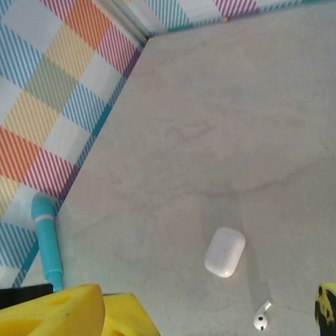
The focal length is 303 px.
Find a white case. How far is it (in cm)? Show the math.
Position in the image: (225, 252)
Edge pixels: (215, 274), (233, 229)
Size in pixels = √((233 - 215)² + (274 - 229)²) = 48 px
Physical size ≈ 5.9 cm
Distance from the camera = focal length · physical size / size in pixels = 303 · 5.9 / 48 = 37.2 cm
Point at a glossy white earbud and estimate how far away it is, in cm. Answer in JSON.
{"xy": [262, 317], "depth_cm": 32.1}
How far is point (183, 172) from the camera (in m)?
0.493
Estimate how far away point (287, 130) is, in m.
0.416
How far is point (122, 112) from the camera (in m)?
0.675
